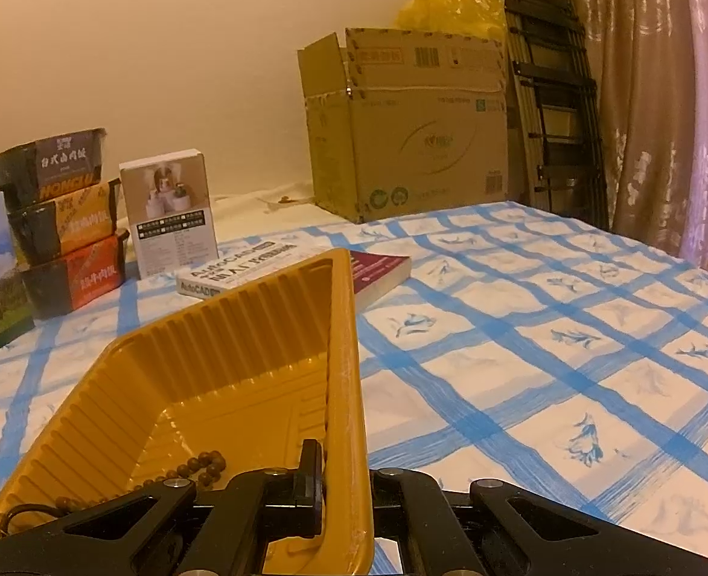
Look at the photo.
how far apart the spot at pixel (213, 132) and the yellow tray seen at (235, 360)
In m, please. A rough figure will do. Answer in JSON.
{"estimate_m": 1.03}
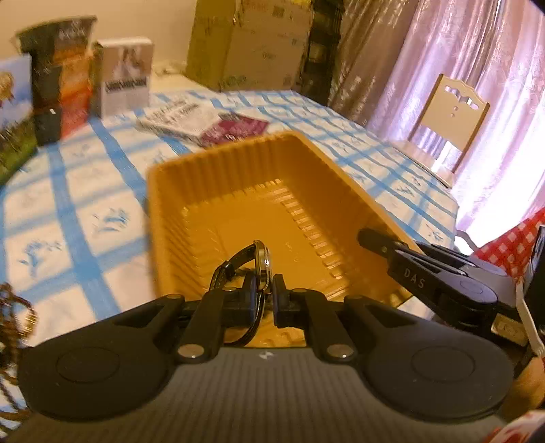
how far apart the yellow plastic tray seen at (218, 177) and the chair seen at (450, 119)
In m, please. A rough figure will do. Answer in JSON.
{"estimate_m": 1.47}
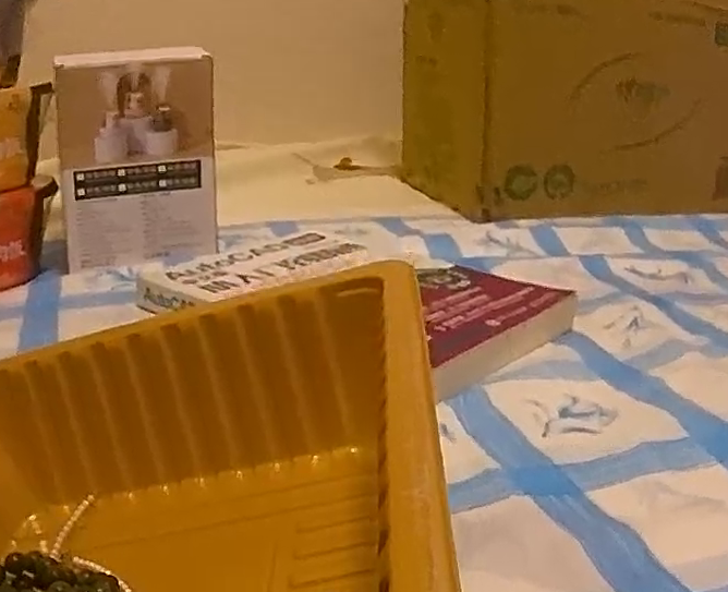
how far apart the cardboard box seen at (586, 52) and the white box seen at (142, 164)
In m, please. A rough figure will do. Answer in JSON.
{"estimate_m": 0.48}
